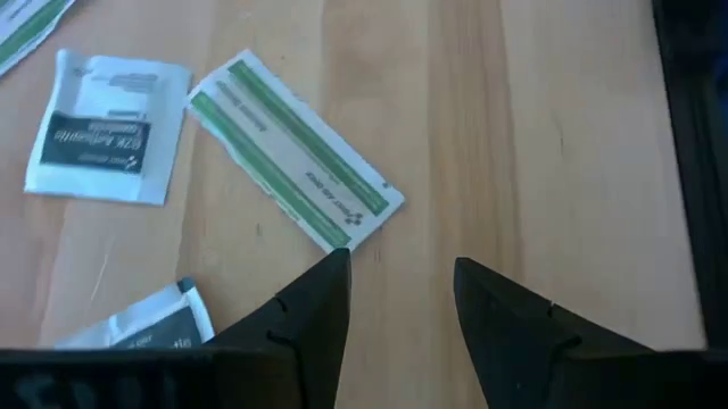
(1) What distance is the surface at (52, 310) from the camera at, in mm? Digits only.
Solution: 126
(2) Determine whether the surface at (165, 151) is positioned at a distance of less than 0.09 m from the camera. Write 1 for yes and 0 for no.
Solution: 0
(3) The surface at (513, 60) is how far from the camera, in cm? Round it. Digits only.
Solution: 15
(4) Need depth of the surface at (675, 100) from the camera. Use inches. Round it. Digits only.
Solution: 6
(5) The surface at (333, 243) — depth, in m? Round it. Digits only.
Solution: 0.13
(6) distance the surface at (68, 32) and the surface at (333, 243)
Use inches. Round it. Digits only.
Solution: 5
